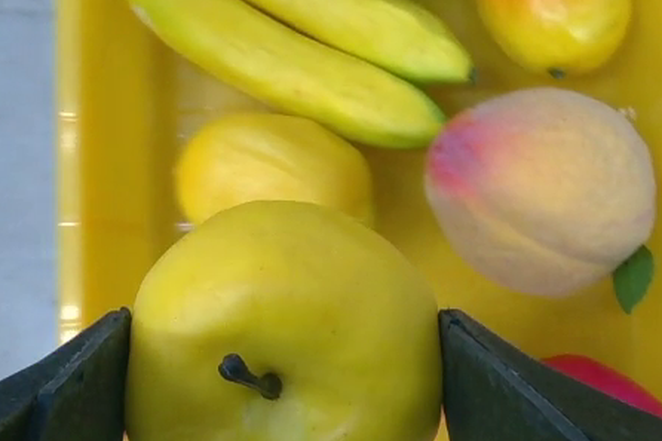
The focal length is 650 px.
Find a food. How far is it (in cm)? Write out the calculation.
Pixel: (285, 366)
Endpoints: (128, 368), (440, 368)
Size in pixels = 440 - 128 = 312 px
Physical size: about 6.5 cm
Depth = focal length * physical size / size in pixels = 650 * 6.5 / 312 = 13.5 cm
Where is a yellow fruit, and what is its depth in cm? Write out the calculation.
Pixel: (259, 156)
Endpoints: (175, 168), (368, 169)
Size in pixels = sqrt((368 - 175)^2 + (169 - 168)^2) = 193 px
Physical size: about 7.9 cm
Depth = focal length * physical size / size in pixels = 650 * 7.9 / 193 = 26.6 cm
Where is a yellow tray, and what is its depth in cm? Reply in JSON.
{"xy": [137, 98], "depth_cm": 30.9}
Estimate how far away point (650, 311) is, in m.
0.252
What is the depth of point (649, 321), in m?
0.256
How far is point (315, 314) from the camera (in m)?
0.126
